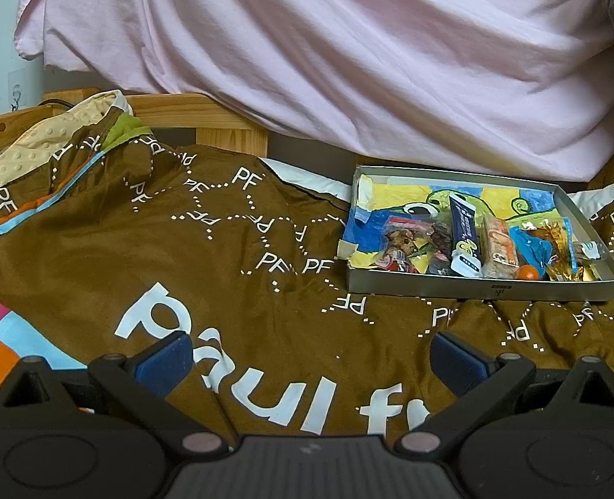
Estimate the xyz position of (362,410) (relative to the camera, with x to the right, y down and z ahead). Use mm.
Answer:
(40, 118, 253)

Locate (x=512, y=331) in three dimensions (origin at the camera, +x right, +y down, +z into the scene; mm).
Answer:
(213, 86, 340)

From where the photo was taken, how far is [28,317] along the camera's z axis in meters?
0.206

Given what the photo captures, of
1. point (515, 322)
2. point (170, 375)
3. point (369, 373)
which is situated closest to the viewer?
point (170, 375)

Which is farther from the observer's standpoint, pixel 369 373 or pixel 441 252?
pixel 441 252

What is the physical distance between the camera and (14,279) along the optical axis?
230 millimetres

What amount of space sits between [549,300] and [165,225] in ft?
1.422

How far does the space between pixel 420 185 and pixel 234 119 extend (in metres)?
0.314

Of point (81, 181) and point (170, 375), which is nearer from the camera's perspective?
point (170, 375)

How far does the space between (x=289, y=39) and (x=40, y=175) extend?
1.243ft

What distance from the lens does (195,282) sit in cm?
32.4

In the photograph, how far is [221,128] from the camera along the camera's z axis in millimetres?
561

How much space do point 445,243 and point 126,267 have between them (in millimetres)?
343

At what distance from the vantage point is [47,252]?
27.5 centimetres

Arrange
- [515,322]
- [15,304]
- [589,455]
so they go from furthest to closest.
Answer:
[515,322], [15,304], [589,455]

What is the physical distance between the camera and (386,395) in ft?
0.874

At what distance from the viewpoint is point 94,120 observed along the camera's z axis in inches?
17.02

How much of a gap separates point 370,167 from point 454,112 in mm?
158

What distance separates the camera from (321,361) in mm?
300

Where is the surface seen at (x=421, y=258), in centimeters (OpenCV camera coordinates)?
(13.8, 1.1, 43.3)

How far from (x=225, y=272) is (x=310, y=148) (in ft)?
0.980

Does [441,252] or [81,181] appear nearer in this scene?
[81,181]

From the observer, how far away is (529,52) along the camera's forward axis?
1.559 feet
